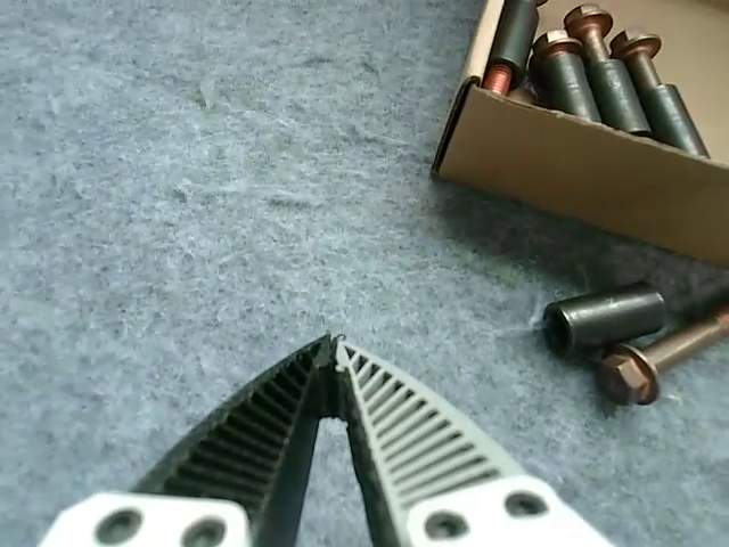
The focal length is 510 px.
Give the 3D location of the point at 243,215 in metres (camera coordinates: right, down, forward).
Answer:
(-0.043, -0.021, 0.185)

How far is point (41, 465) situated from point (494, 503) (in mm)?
138

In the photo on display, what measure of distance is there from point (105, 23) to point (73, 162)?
6.8 centimetres

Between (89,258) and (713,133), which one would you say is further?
(713,133)

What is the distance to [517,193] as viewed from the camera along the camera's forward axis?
0.191 metres

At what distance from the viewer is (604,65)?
0.201 meters

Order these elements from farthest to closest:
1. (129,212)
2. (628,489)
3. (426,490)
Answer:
1. (129,212)
2. (628,489)
3. (426,490)

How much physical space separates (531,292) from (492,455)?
10.3 centimetres

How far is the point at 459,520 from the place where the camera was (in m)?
0.074

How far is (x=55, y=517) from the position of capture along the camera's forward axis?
0.145 metres

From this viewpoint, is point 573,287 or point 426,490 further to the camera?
point 573,287

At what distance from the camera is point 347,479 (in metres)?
0.155

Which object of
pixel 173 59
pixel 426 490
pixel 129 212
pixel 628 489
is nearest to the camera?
pixel 426 490

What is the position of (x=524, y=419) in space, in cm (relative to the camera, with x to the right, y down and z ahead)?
(5.2, 4.7, 16.5)

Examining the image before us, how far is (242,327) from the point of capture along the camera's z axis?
0.556 ft

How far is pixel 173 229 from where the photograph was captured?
0.181 metres

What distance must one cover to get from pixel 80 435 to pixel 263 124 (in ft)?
0.408

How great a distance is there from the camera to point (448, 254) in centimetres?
18.5

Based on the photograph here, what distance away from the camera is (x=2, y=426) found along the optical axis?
0.153 m

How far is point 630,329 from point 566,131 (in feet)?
0.217

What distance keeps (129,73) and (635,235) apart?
0.204 m

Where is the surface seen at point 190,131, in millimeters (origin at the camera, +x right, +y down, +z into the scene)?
(-66, -54, 196)

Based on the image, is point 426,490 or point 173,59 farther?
point 173,59
